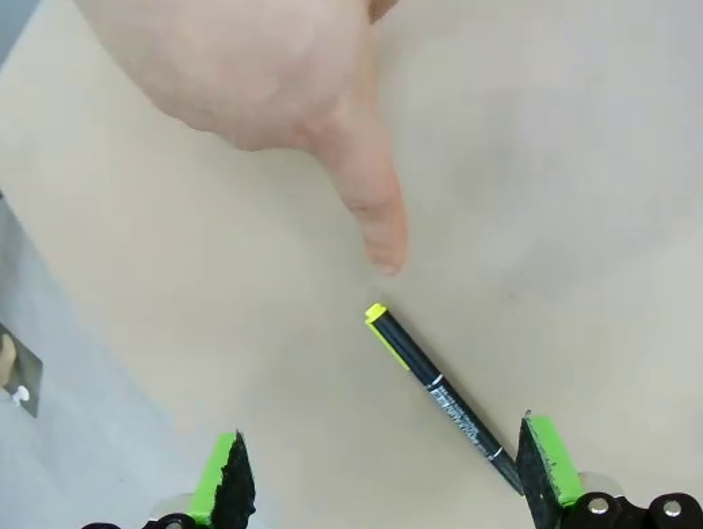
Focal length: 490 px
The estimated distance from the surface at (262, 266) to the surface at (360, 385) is 8cm.
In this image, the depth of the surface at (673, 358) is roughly 21cm.
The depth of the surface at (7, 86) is 28cm.
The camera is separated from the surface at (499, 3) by 21cm.
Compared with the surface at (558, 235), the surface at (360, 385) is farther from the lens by 3cm.
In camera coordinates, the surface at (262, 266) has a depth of 25cm.
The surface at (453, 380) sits 24cm from the camera.
